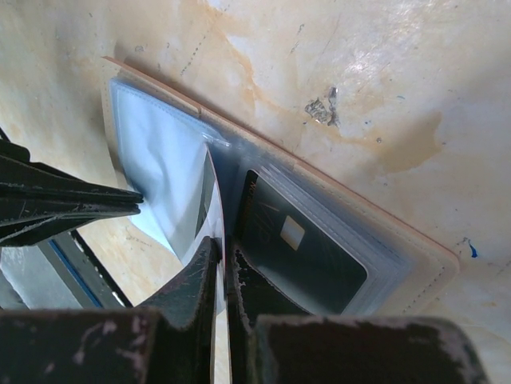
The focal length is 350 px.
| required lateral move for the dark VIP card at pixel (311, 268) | right |
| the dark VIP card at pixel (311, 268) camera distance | 12 centimeters |
